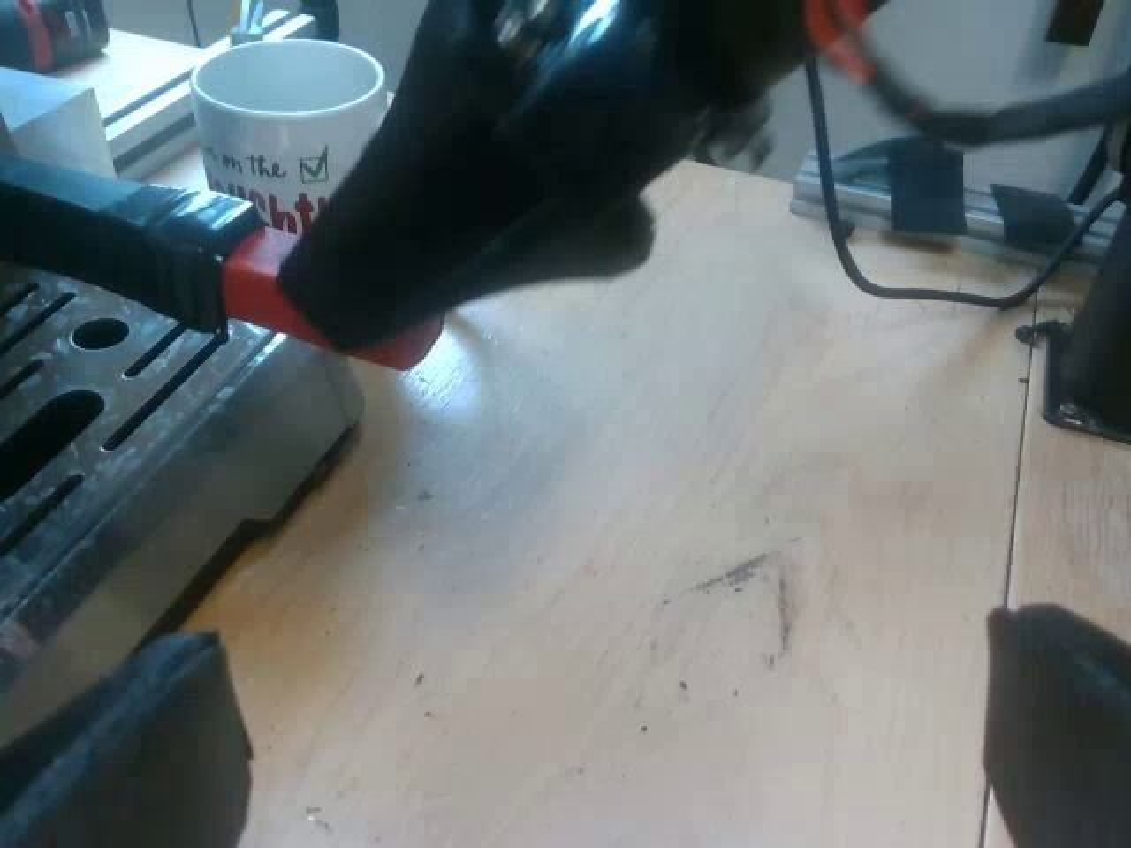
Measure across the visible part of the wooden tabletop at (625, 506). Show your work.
True span ≈ 27.2 cm
Edge pixels: (306, 506), (1009, 506)
Span in the image = 1009 − 306 = 703 px
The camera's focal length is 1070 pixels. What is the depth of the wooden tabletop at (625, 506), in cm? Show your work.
Depth = focal length × true span / span in the image = 1070 × 27.2 / 703 = 41.4 cm
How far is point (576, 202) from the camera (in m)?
0.210
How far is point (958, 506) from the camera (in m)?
0.423
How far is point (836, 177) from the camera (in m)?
0.589
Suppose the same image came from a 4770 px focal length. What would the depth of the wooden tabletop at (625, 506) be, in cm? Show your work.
Depth = focal length × true span / span in the image = 4770 × 27.2 / 703 = 184.6 cm
